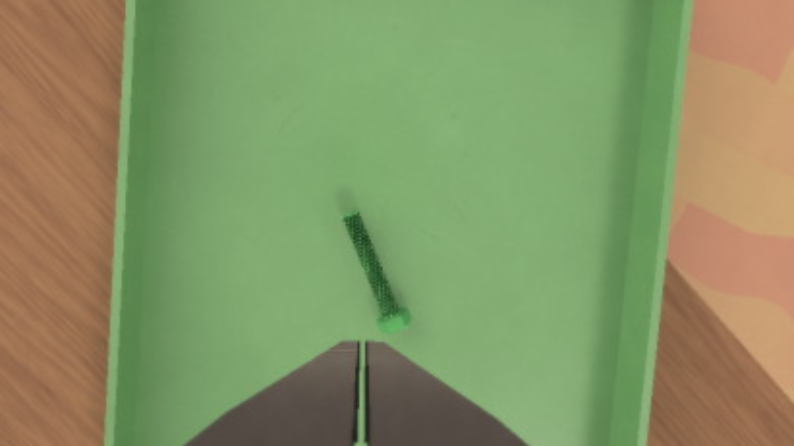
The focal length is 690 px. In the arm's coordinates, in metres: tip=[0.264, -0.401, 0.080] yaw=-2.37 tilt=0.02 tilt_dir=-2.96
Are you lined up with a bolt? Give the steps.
Bolt: pixel (375, 277)
Where the gripper would land: (358, 253)
Error right in the picture ≈ 0.007 m
Error up in the picture ≈ -0.008 m
Picture right, in the arm's axes = (cos(yaw), sin(yaw)) = (cos(-2.37), sin(-2.37)) = (-0.717, -0.697)
Picture up, in the arm's axes = (-sin(yaw), cos(yaw)) = (0.697, -0.717)
Move = error right × picture right + error up × picture up = 0.007 × (-0.717, -0.697) + (-0.008) × (0.697, -0.717) = (-0.011, 0.001) m
Target = tip + move = (0.264, -0.401) + (-0.011, 0.001) = (0.253, -0.400) m
Distance to move = √((-0.011)² + 0.001²) = 0.011 m
Lined up (within 0.02 m)? 0.011 < 0.02, so yes
